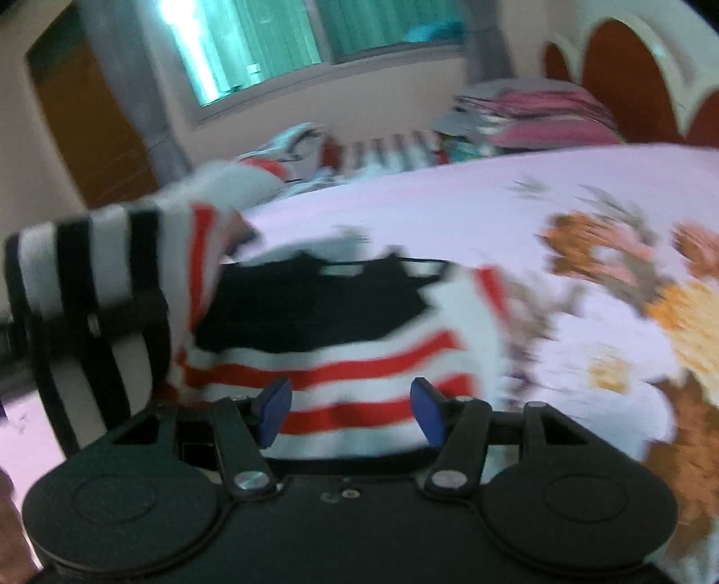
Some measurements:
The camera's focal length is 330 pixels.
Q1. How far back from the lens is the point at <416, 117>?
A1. 1.6 metres.

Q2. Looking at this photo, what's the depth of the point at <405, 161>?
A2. 1.3 metres.

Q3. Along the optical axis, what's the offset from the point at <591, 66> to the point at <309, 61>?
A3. 0.7 metres.

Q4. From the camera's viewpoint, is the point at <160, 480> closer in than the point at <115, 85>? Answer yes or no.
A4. Yes.

